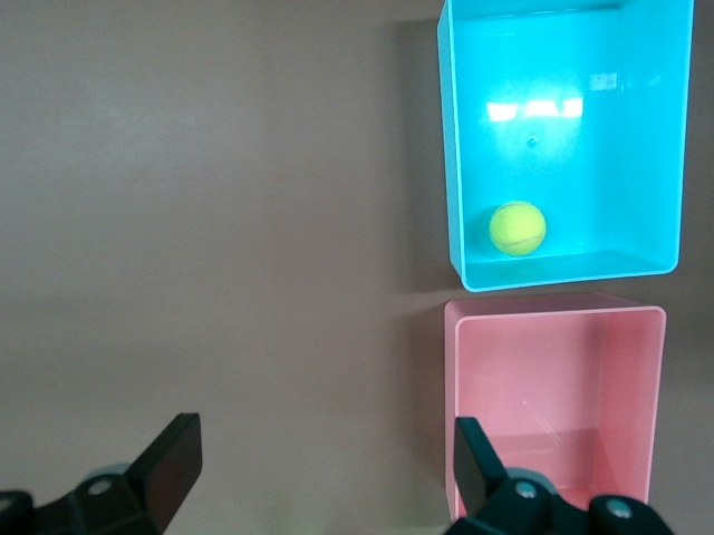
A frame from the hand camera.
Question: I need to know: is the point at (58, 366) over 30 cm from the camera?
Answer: Yes

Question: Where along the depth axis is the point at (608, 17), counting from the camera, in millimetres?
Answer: Somewhere near 516 mm.

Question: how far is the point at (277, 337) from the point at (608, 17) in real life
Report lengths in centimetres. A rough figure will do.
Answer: approx 58 cm

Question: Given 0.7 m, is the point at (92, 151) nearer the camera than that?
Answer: Yes

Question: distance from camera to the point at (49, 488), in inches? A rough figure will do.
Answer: 24 in from the camera.

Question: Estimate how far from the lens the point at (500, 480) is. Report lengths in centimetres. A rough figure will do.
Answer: It's roughly 11 cm from the lens.

